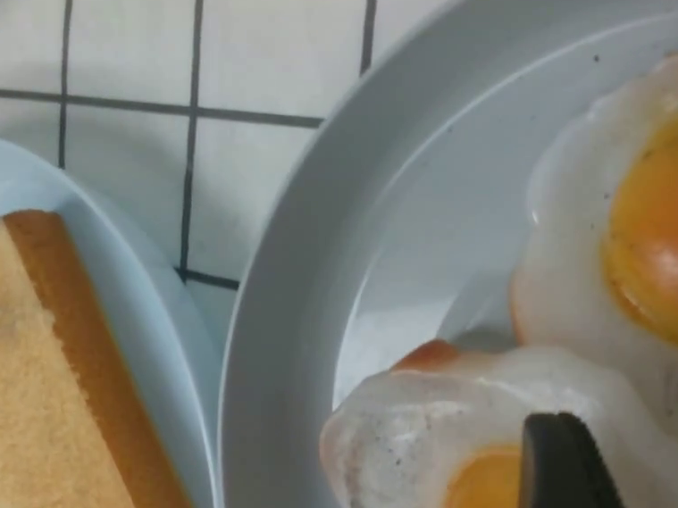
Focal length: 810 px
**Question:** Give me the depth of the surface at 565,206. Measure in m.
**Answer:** 0.142 meters

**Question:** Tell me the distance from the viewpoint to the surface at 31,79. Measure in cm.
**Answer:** 23.4 centimeters

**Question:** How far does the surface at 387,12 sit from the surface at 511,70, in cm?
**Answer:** 3.5 centimeters

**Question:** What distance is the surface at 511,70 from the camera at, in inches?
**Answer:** 5.8 inches

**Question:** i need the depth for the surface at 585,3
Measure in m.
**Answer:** 0.135 meters

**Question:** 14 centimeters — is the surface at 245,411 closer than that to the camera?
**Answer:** No

